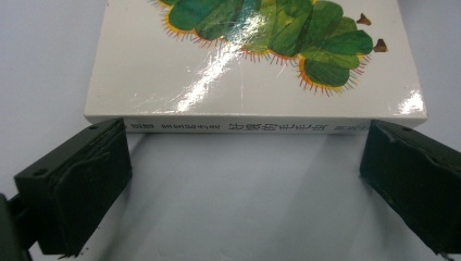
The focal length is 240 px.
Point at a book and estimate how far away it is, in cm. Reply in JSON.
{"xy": [256, 65], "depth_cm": 9.1}
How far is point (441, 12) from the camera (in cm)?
12.9
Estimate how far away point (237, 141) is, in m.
0.097
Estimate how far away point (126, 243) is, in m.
0.082
